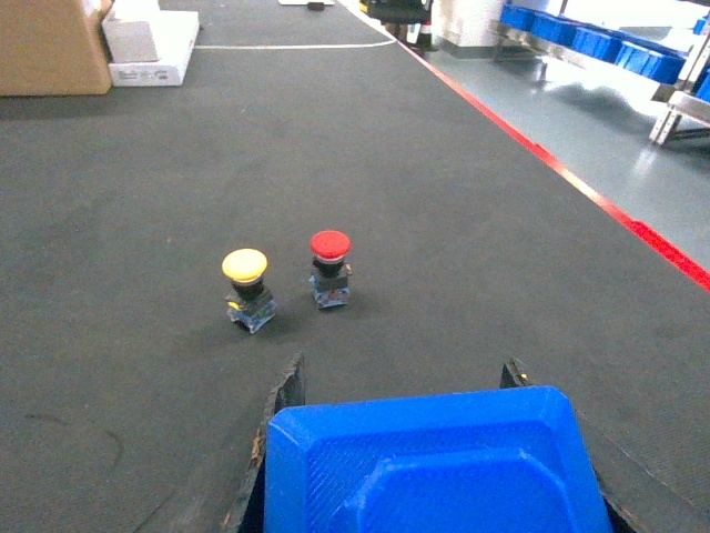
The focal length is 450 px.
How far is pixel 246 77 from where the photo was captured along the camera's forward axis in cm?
105.0

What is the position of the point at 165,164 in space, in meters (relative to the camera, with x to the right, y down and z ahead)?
(-0.318, -0.181, 0.711)

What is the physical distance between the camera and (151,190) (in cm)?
64.8

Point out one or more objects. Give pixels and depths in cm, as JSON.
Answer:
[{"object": "belt", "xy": [134, 200], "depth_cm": 62.4}, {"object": "red button", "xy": [330, 268], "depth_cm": 44.2}, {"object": "yellow button", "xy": [246, 289], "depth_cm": 40.9}]

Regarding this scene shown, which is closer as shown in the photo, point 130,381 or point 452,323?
point 130,381

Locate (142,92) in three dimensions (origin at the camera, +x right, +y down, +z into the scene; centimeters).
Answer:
(-46.9, -39.1, 93.6)

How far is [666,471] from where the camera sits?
0.36 metres

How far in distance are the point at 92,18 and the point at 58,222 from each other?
55.2cm

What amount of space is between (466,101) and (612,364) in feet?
2.44

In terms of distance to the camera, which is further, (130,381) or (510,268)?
(510,268)

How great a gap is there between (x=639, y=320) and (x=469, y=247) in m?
0.21

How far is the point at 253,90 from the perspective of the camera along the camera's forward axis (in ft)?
3.25

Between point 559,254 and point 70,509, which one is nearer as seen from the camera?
point 70,509

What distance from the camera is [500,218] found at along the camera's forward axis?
64.3cm

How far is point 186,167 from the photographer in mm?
708

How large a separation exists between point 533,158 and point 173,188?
2.012 ft

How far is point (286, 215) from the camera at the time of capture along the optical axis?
613 millimetres

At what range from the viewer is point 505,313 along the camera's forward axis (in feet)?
1.59
